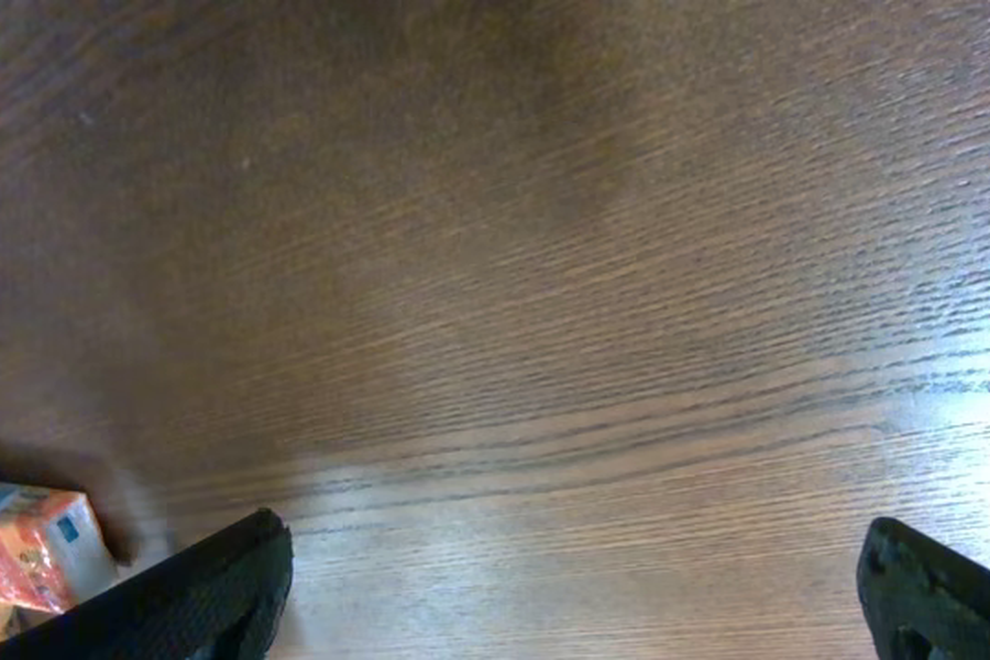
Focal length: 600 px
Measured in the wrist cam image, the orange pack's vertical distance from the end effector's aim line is 13.2 centimetres down.
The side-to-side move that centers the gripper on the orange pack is 22.8 centimetres left.
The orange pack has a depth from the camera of 25.8 centimetres.
